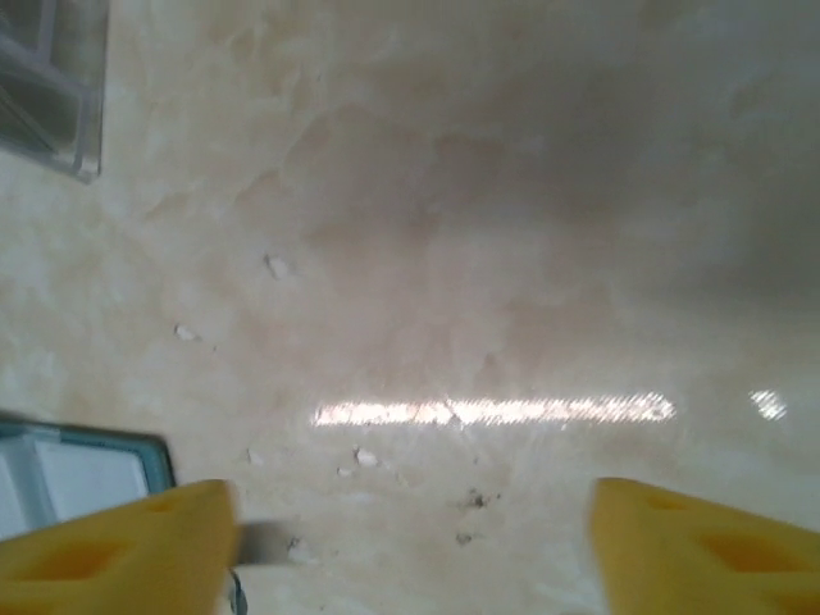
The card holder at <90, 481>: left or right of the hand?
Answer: I'm going with left.
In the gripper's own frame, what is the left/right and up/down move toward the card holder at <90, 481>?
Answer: It's 14.0 centimetres left and 8.8 centimetres down.
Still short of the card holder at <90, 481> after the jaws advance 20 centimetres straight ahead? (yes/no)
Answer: No.
